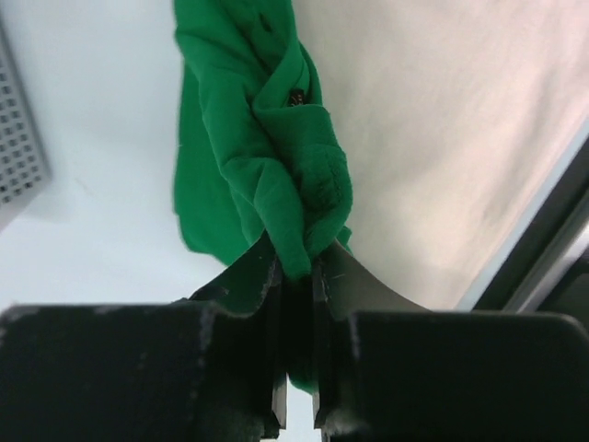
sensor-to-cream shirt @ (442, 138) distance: 21cm
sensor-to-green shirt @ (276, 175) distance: 12cm
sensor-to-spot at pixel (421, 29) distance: 19cm
